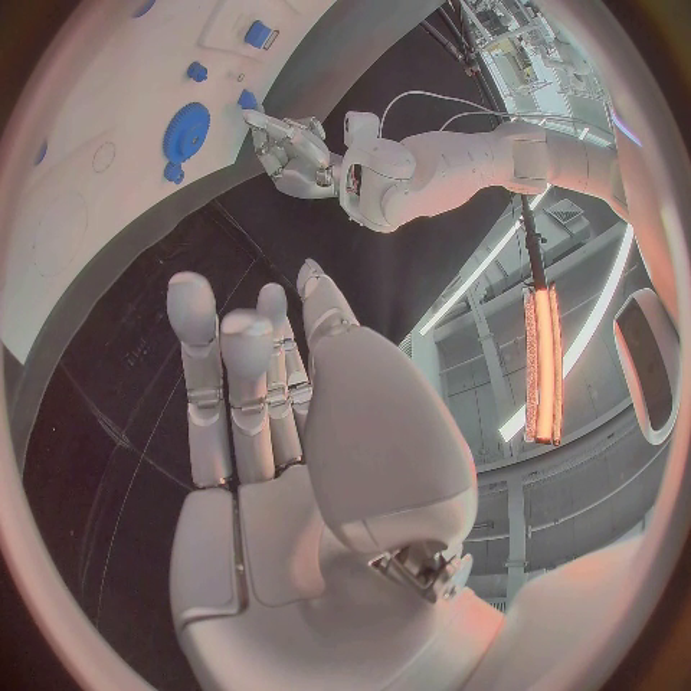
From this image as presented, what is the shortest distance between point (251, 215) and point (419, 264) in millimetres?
1006

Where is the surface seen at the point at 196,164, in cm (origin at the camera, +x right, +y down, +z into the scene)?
(-20.3, -20.5, 18.4)

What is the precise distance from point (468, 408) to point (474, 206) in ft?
7.51

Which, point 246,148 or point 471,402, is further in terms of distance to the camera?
point 471,402

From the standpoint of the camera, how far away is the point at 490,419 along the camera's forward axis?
2.07 metres

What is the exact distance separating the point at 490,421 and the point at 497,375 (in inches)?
25.65

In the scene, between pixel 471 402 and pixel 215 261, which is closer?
pixel 215 261

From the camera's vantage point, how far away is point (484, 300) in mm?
2857

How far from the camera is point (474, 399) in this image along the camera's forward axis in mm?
2384

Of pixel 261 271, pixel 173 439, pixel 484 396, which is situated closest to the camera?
pixel 173 439

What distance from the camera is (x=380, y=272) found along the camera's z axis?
3.796ft

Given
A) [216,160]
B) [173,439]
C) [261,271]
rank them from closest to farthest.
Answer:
1. [216,160]
2. [173,439]
3. [261,271]

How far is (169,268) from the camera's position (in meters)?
0.53

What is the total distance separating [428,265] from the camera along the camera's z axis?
1170mm

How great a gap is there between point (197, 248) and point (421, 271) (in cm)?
124.8

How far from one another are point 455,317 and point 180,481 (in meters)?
3.59

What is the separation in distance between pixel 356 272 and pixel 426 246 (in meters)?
0.48

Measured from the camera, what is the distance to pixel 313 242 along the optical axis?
0.96 meters

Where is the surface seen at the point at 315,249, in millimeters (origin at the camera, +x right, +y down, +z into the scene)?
(-125, -407, 984)

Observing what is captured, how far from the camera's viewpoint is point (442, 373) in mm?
2866

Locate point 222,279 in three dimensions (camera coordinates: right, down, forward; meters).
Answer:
(-0.493, -0.219, 0.714)

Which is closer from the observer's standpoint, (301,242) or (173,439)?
(173,439)

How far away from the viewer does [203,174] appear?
21.5cm
